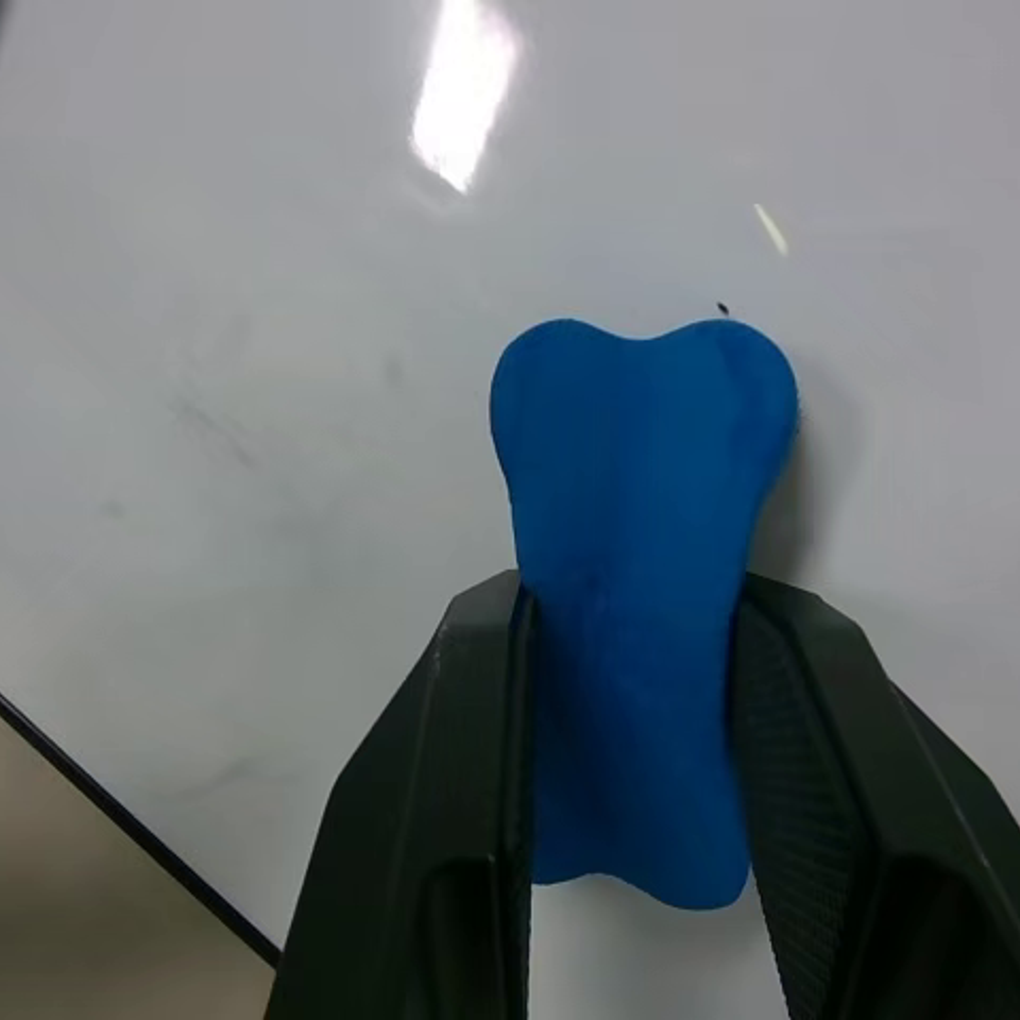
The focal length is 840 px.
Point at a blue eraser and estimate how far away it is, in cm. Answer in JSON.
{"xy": [642, 447], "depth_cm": 8.5}
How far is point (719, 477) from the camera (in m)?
0.083
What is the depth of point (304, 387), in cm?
11.9
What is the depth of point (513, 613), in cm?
8.2
